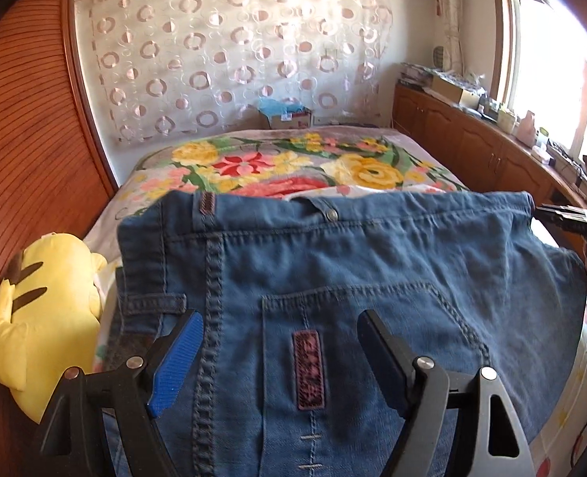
Query: Report the point-to-point distance between point x=264, y=84 and point x=438, y=316. Answer in inches. Tell me briefly.
Result: roughly 70.7 in
Query: Distance between point x=222, y=441 and the spot @ x=331, y=215 please
Answer in inches. Tell me briefly.
Result: ~6.9 in
Query: How far back from the lens is point x=264, y=84 in inches? Tell me briefly.
Result: About 58.4 in.
Query: 11 in — is the spot @ x=331, y=215 closer than that to the camera? Yes or no?
Result: Yes
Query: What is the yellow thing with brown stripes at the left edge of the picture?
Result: It looks like a yellow plush toy with brown stripes.
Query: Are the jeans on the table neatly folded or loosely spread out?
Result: Loosely spread out
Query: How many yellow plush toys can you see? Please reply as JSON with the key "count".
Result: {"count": 1}
